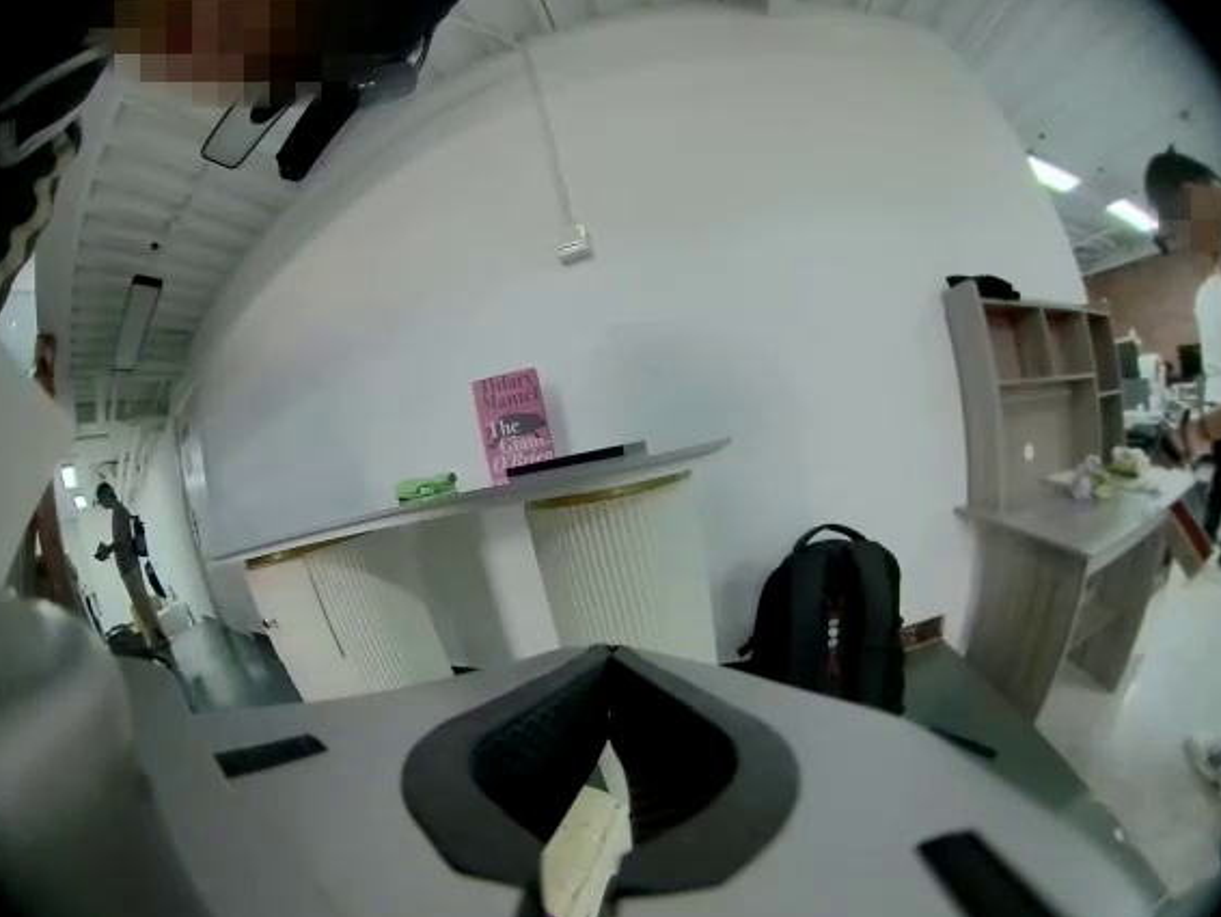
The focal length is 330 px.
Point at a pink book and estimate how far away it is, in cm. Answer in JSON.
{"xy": [512, 415], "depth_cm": 74.9}
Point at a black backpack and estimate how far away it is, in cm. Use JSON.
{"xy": [829, 620], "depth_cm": 60.9}
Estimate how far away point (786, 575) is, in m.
0.615
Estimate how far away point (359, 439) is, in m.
1.018
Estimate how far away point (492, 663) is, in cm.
102.7
